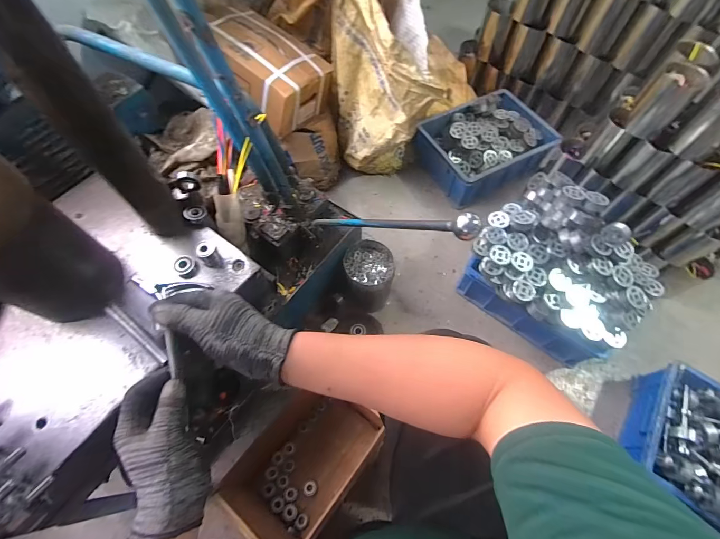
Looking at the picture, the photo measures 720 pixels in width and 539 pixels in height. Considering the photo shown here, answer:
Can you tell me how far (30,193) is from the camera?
0.412 meters

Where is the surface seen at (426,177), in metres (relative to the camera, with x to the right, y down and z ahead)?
(0.241, -0.330, 1.261)

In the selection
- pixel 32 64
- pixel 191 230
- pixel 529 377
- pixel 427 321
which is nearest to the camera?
pixel 529 377

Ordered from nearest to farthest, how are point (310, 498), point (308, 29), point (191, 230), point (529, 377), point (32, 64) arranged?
point (529, 377) → point (32, 64) → point (191, 230) → point (310, 498) → point (308, 29)

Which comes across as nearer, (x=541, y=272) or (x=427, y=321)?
(x=541, y=272)

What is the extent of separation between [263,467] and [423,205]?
2.961ft

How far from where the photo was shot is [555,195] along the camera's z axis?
84.0 centimetres

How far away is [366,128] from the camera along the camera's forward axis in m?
1.033

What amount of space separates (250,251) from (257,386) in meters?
0.365

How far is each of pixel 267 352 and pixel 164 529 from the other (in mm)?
188

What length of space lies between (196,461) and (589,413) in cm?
98.0

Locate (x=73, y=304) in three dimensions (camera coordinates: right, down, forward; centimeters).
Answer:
(-41.2, 5.1, 51.4)

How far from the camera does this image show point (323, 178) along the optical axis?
1.191m

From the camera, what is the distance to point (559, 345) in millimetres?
953

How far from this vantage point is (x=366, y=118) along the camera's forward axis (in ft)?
3.330

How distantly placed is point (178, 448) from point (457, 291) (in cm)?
84.9

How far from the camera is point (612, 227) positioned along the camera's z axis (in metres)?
0.769

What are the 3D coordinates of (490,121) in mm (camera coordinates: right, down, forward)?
(450, -508, 1191)

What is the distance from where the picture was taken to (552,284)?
0.824 meters

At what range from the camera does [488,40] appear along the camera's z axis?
4.288 ft

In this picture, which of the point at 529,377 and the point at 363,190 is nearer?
the point at 529,377

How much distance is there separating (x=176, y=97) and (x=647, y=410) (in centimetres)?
148.0

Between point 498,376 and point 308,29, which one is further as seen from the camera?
point 308,29
